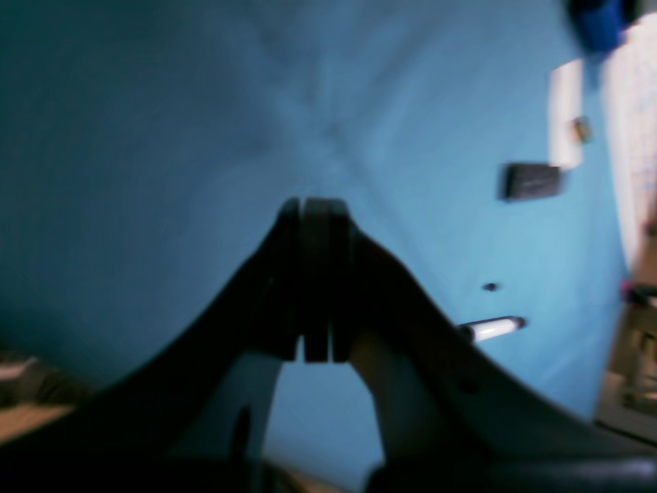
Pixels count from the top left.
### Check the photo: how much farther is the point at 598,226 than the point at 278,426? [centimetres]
~47.9 cm

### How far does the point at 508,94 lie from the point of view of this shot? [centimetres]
~36.8 cm

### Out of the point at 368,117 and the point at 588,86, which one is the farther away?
The point at 588,86

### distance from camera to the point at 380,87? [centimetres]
~24.4 cm

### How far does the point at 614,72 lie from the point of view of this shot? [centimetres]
~62.4 cm

